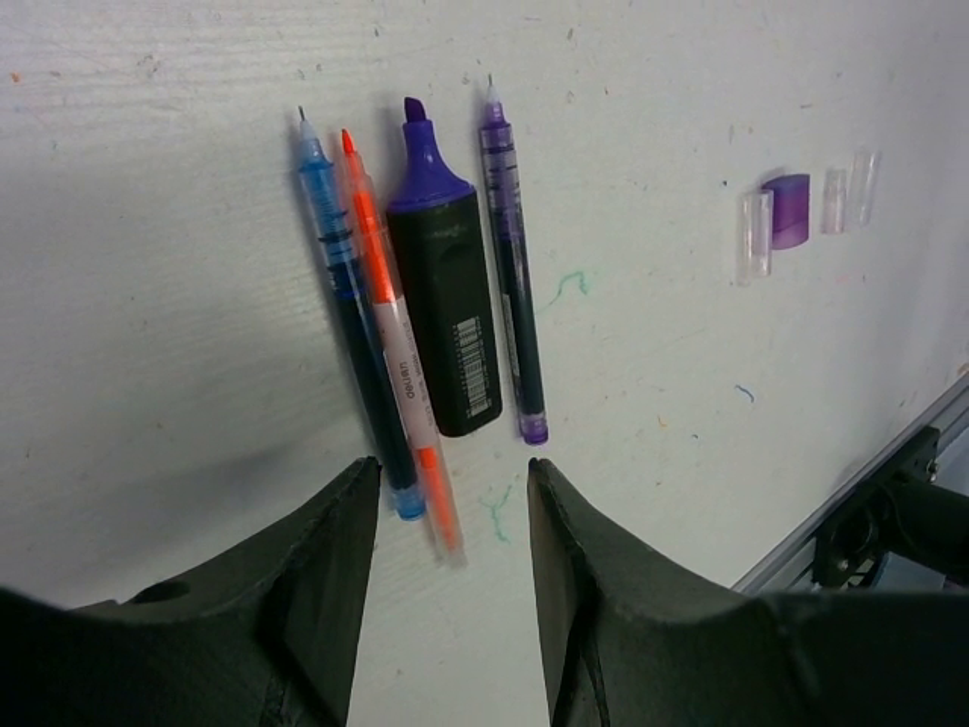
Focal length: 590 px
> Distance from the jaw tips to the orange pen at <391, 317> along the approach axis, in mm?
41 mm
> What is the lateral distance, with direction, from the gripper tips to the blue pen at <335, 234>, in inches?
left by 1.3 in
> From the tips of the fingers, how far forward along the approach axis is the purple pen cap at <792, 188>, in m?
0.163 m
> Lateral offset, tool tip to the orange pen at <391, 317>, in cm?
left by 2.0 cm
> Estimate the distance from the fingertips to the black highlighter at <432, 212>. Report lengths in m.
0.067 m
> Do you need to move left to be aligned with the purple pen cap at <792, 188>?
nope
